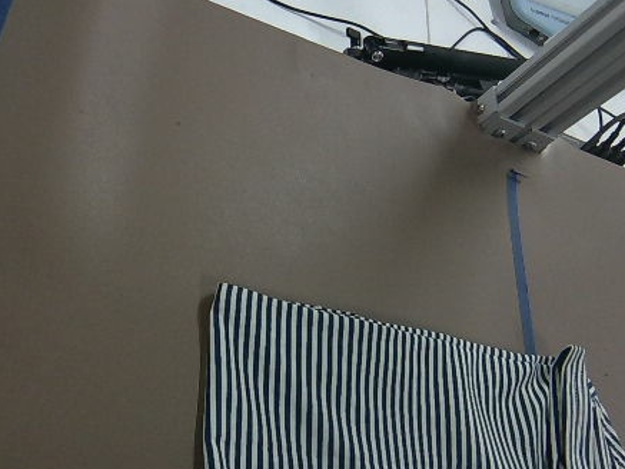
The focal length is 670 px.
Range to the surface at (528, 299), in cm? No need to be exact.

51 centimeters from the camera.

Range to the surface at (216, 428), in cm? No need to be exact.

35 centimeters from the camera.

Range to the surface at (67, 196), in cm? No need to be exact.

37 centimeters from the camera.

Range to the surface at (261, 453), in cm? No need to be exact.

36 centimeters from the camera.

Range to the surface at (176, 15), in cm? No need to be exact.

46 centimeters from the camera.

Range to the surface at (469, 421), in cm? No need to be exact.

43 centimeters from the camera.

